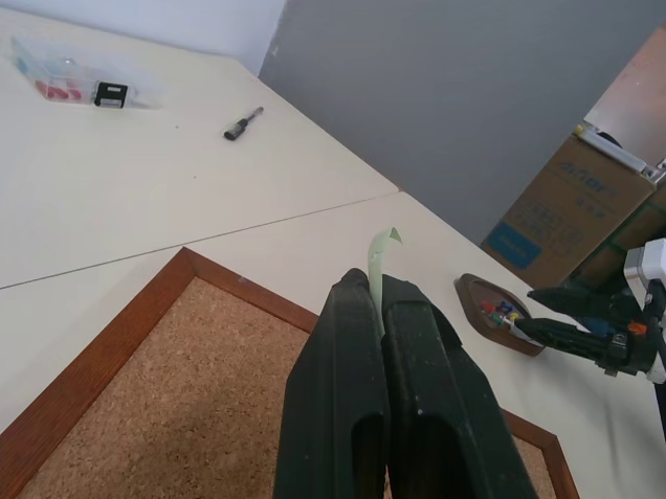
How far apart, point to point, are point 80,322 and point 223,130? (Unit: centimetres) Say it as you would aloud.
Thirty-two centimetres
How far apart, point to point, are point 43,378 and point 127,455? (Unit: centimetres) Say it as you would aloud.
Five centimetres
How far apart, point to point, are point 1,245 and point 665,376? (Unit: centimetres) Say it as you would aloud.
Forty-seven centimetres
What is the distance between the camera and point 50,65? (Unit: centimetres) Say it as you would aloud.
Thirty-six centimetres
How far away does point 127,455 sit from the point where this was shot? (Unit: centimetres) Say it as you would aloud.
Sixteen centimetres
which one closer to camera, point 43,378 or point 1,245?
Point 43,378
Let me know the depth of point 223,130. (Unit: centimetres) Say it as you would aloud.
Forty-eight centimetres
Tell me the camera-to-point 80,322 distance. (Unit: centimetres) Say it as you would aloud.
Twenty centimetres
